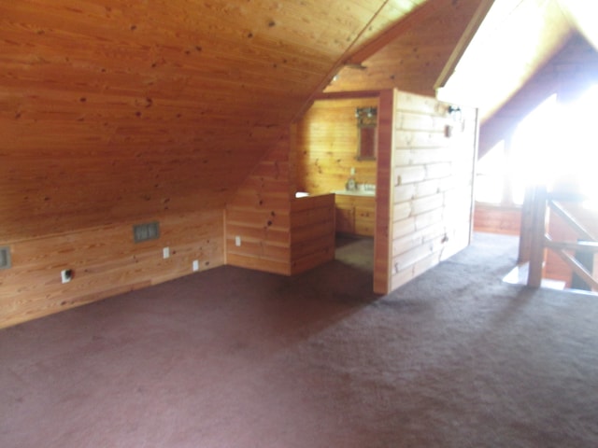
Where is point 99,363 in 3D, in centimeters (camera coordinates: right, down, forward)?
(-126, 88, 309)

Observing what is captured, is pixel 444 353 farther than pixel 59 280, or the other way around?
pixel 59 280

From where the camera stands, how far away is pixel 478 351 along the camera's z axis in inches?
129

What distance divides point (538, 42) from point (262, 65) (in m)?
4.69

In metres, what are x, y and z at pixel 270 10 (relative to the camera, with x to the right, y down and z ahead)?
(-0.18, -1.35, 3.11)

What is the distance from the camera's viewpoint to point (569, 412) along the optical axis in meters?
2.55

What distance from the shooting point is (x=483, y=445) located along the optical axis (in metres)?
2.26

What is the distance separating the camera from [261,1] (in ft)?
9.79

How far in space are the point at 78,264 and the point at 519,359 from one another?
3439 mm

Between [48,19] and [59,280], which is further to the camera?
[59,280]

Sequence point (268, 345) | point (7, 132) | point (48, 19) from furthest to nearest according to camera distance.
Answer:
point (268, 345) > point (7, 132) > point (48, 19)

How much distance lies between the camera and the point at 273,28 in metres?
3.27

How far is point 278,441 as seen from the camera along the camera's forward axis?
2.29 meters

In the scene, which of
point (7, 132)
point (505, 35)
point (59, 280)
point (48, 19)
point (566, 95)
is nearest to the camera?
point (48, 19)

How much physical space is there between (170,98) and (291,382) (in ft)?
6.54

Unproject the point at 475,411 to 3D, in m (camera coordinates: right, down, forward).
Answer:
(0.92, 0.98, 2.55)

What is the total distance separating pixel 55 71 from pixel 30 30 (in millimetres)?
321

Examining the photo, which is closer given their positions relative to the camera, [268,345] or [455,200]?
[268,345]

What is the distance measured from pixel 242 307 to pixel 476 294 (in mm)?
2149

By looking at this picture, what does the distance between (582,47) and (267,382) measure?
6.97 meters

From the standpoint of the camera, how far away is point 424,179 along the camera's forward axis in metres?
5.05

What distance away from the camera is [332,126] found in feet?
24.3

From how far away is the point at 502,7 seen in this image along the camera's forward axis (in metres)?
4.70
